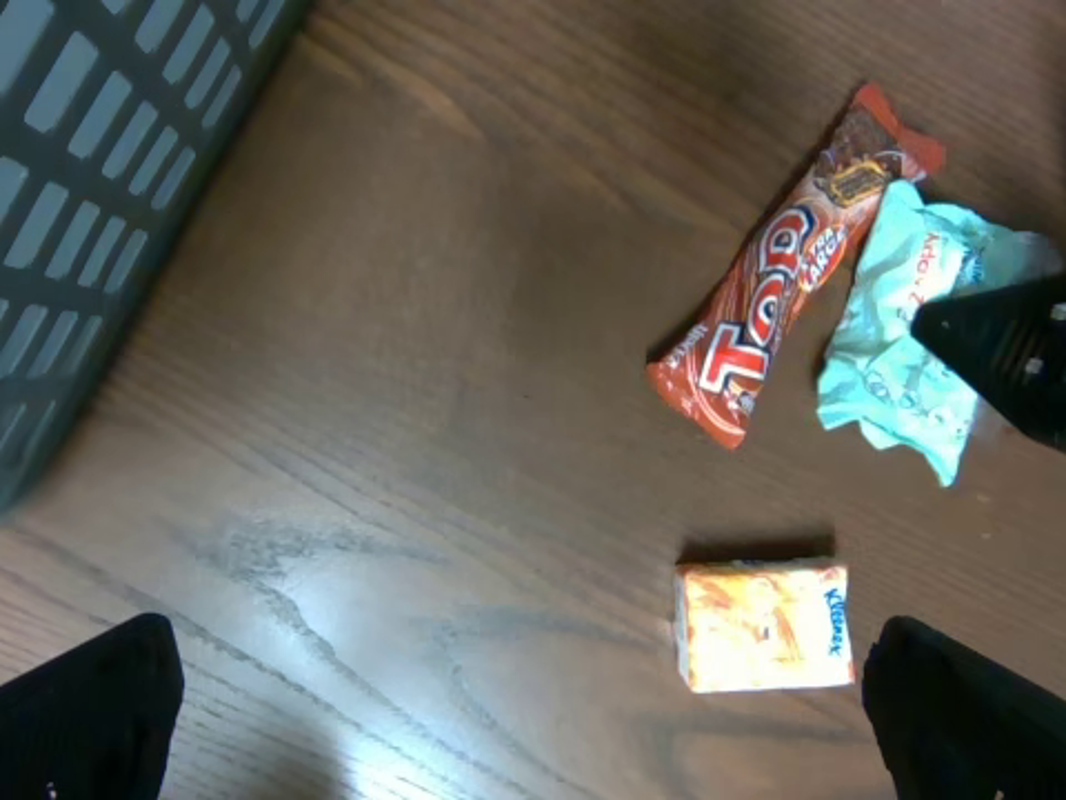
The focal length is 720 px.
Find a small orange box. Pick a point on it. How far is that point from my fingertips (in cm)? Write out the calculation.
Where the fingertips would meet: pixel (514, 657), depth ≈ 9.5 cm
Small orange box: pixel (765, 632), depth ≈ 30.7 cm
Forward = object depth - fingertip depth = 30.7 - 9.5 = 21.2 cm
Right of the fingertips ≈ 10.5 cm
Down from the fingertips ≈ 6.5 cm
Distance = √(forward² + right² + down²) = √(21.2² + 10.5² + 6.5²) = 24.5 cm
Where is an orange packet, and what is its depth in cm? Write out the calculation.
Pixel: (709, 374)
Edges: (686, 414), (906, 127)
Size in pixels = √((906 - 686)² + (414 - 127)²) = 362 px
True size ≈ 17.1 cm
Depth = focal length · true size / size in pixels = 720 · 17.1 / 362 = 34.0 cm
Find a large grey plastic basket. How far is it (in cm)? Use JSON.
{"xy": [18, 121], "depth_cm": 17.6}
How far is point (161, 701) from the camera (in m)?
0.097
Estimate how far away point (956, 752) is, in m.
0.078
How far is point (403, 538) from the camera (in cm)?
32.7
